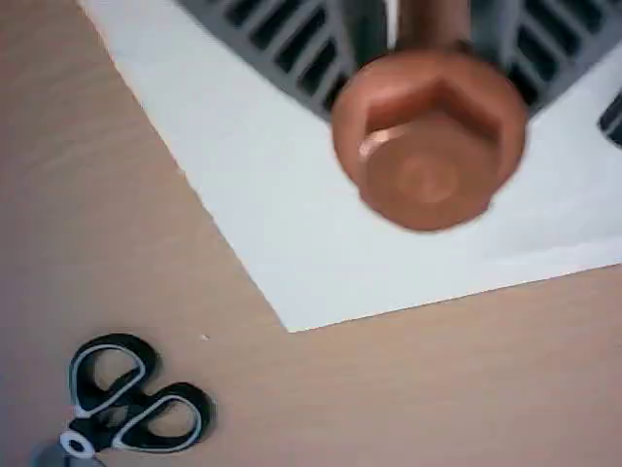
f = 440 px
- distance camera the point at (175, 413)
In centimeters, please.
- ~27.2 centimeters
